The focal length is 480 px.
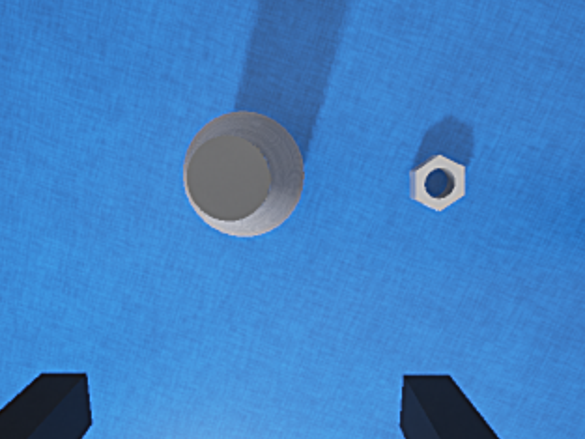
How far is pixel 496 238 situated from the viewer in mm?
357

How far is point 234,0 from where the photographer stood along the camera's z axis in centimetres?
34.1

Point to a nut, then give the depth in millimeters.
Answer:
[451, 182], 344 millimeters

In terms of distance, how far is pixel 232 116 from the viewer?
0.724 feet

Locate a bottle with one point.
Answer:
(243, 174)

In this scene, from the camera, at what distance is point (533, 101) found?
13.68 inches

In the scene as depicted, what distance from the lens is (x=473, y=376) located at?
368 millimetres

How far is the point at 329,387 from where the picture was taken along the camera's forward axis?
369mm

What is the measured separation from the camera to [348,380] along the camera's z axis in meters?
0.368

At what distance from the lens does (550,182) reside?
353mm

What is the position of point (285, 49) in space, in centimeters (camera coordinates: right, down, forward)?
(-0.6, -11.0, 34.4)

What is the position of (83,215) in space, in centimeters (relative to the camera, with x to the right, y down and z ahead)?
(-15.6, 0.0, 35.5)
